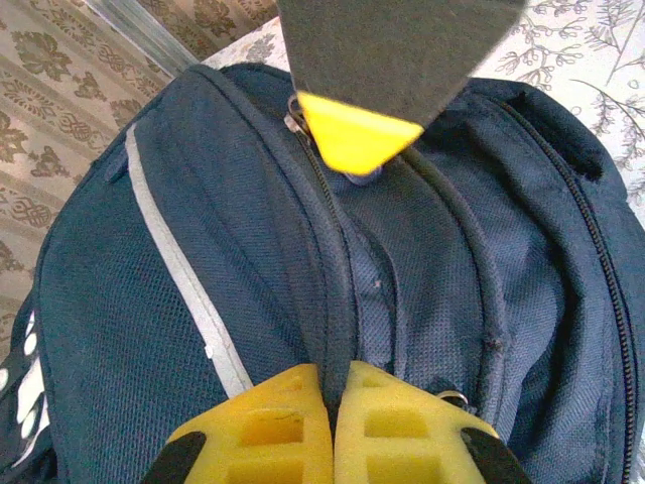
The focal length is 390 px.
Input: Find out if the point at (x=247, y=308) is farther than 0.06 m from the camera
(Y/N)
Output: Y.
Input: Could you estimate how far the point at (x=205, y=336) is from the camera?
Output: Around 0.128 m.
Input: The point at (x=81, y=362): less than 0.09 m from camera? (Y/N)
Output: N.
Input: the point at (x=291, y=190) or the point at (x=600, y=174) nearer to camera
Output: The point at (x=291, y=190).
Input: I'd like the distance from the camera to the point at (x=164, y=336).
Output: Around 0.136 m.
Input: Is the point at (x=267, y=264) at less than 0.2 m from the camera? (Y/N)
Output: Y.
